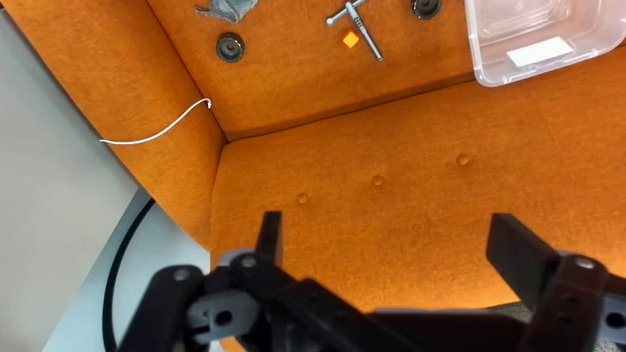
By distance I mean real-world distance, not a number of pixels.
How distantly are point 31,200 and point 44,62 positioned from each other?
0.324 metres

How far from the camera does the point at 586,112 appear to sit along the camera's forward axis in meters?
0.775

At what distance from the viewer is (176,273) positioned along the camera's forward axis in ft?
0.342

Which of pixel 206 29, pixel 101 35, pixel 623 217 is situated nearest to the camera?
pixel 623 217

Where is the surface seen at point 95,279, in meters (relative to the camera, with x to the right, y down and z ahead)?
(-0.717, 0.343, 1.262)

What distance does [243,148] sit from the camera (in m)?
1.070

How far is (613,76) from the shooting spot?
806 millimetres

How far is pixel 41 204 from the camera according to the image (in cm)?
73.2

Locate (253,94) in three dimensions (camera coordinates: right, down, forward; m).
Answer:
(-0.159, -0.216, 1.021)

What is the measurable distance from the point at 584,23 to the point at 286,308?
0.974 metres

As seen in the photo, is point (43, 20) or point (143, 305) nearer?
point (143, 305)

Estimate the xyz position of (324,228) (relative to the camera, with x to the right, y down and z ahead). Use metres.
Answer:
(0.026, 0.113, 0.819)

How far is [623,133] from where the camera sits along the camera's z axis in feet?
2.370

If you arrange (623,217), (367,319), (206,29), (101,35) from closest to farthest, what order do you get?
(367,319), (623,217), (101,35), (206,29)

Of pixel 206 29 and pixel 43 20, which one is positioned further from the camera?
pixel 206 29

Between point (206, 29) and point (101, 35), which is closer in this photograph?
point (101, 35)

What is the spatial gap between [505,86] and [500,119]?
10.6 centimetres

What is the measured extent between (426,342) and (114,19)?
87.7 centimetres

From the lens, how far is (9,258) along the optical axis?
2.094ft

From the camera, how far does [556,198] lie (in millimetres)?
693

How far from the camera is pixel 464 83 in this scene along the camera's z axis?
945 millimetres

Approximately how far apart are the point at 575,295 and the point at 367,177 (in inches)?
30.37

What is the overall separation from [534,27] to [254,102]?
694mm
